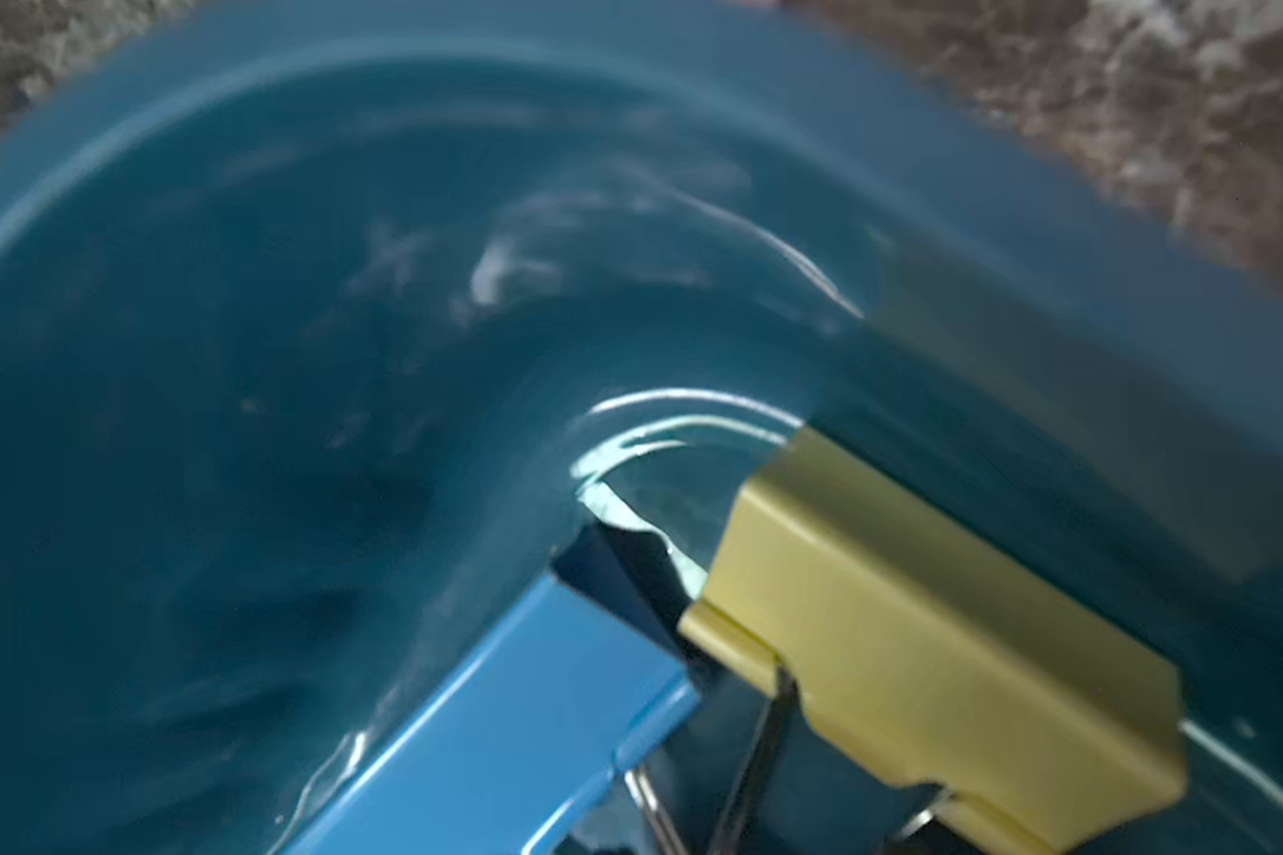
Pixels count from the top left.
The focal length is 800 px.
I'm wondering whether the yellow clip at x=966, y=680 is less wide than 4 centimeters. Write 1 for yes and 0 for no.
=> 1
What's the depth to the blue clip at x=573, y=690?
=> 9.5 centimeters
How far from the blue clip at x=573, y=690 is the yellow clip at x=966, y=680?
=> 4.5 centimeters
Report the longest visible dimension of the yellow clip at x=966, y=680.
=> 5.2 centimeters
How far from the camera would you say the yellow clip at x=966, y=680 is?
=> 8.5 centimeters
